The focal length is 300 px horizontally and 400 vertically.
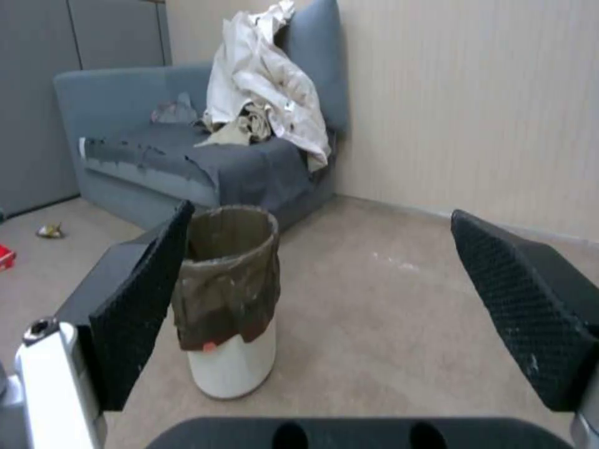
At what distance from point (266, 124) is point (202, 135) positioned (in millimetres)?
343

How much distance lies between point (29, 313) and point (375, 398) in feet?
3.311

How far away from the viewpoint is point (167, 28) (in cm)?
208.7

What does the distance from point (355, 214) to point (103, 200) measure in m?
1.326

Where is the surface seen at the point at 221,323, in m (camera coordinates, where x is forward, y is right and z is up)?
(0.557, -0.144, -0.135)

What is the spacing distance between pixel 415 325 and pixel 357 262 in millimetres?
299

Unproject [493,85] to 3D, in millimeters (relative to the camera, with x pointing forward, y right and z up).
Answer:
(1083, 689, 377)

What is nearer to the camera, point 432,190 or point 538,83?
point 538,83

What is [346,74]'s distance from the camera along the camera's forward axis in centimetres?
139.2

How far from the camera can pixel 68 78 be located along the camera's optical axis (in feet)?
5.298

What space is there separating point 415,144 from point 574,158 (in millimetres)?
517

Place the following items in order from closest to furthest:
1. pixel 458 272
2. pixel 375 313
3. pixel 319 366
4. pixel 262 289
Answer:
pixel 262 289 → pixel 319 366 → pixel 375 313 → pixel 458 272

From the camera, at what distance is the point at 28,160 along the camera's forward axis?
5.421ft

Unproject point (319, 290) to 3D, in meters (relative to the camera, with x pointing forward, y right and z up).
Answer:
(0.917, 0.055, -0.145)

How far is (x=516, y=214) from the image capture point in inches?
44.52

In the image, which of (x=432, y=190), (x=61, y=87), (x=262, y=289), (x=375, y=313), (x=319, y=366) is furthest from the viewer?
(x=61, y=87)

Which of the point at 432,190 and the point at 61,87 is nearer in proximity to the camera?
the point at 432,190

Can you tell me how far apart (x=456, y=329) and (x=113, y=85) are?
6.389 ft

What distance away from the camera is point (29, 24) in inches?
61.24

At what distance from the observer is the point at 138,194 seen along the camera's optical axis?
4.368 feet

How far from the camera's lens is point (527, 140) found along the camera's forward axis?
106.1 cm

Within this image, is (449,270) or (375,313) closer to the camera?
(375,313)

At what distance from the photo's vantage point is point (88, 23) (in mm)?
1744
